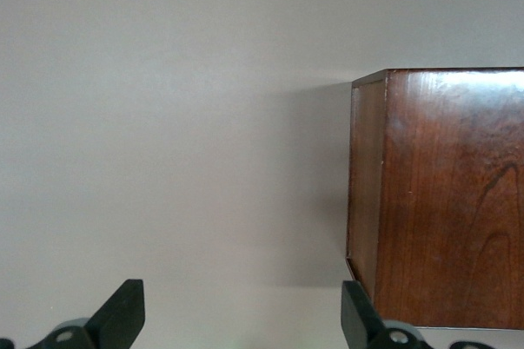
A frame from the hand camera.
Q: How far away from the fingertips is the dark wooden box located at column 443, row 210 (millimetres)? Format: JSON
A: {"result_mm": 355}
